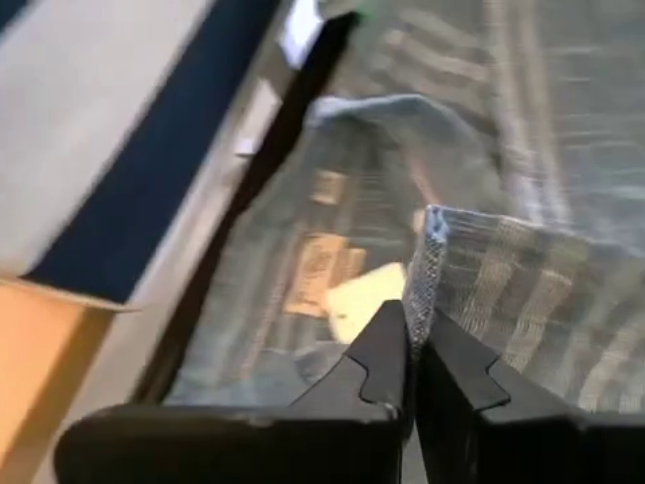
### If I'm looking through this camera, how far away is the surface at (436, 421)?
Seen from the camera, the surface at (436, 421) lies at a depth of 7.5 cm.

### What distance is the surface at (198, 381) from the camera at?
From the lens, the surface at (198, 381) is about 25.7 cm away.

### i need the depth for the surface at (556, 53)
The surface at (556, 53) lies at roughly 23.1 cm from the camera.

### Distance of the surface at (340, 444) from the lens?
In this image, the depth of the surface at (340, 444) is roughly 3.5 cm.

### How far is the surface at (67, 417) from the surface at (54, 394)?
The distance from the surface at (67, 417) to the surface at (54, 394) is 1.6 cm.

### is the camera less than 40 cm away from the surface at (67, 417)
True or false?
True

